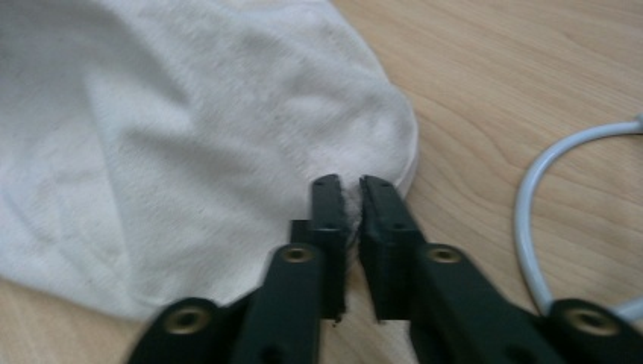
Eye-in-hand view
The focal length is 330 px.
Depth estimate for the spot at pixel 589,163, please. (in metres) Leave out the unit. 0.146
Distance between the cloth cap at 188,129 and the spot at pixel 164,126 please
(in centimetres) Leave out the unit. 1.2
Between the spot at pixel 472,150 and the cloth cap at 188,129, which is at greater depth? spot at pixel 472,150
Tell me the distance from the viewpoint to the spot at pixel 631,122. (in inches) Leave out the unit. 5.9
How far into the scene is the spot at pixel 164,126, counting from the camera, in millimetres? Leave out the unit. 106
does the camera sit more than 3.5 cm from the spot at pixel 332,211 Yep.
